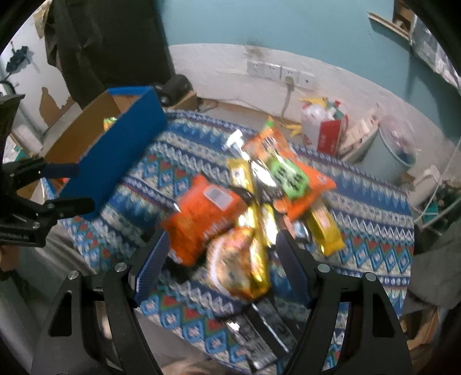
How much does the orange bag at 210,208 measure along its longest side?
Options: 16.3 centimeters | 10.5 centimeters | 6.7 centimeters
10.5 centimeters
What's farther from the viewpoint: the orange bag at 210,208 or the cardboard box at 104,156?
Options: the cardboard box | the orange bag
the cardboard box
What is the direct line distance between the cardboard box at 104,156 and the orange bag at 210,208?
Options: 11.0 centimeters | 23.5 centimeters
23.5 centimeters
